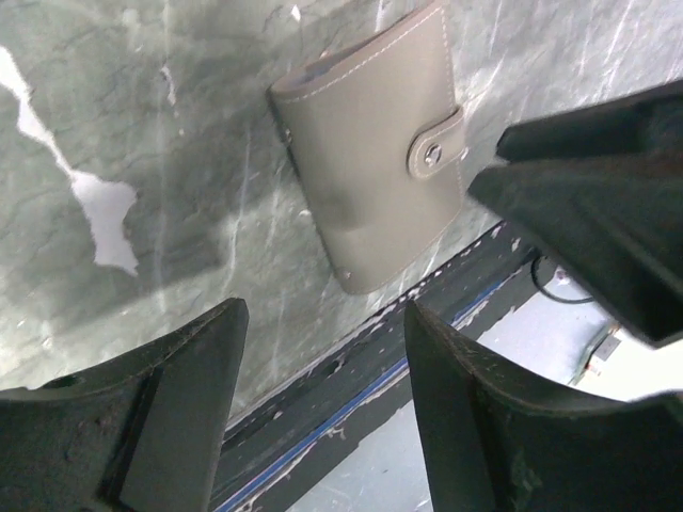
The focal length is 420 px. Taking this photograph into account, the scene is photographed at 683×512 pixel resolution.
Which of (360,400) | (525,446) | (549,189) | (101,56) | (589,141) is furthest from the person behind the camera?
(360,400)

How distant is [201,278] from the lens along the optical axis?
162mm

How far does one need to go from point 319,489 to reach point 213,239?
0.231 metres

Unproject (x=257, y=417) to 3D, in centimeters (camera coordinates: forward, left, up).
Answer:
(22.3, 4.4, -8.5)

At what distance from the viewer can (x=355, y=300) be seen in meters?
0.231

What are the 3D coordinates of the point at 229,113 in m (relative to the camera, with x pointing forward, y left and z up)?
(0.139, 0.037, 0.048)

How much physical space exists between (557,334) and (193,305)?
52.2 cm

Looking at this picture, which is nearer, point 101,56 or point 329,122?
point 101,56

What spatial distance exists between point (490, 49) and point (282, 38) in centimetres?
11.9

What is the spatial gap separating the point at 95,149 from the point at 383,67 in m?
0.095

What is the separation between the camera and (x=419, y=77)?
15.7 centimetres

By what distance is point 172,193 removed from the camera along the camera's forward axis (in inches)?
5.47

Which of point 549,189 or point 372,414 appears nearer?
point 549,189

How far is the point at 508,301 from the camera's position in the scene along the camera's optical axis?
36.4cm

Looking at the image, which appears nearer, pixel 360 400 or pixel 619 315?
pixel 619 315

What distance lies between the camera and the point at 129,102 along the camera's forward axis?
0.119m

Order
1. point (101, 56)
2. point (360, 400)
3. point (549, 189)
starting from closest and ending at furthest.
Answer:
point (101, 56) < point (549, 189) < point (360, 400)

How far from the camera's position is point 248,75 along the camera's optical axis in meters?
0.136

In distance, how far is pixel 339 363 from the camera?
250mm

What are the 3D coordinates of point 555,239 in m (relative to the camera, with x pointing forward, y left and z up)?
(0.143, -0.074, 0.007)

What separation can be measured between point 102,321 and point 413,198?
13.2cm

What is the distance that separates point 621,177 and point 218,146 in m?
0.124

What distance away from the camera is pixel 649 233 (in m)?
0.123
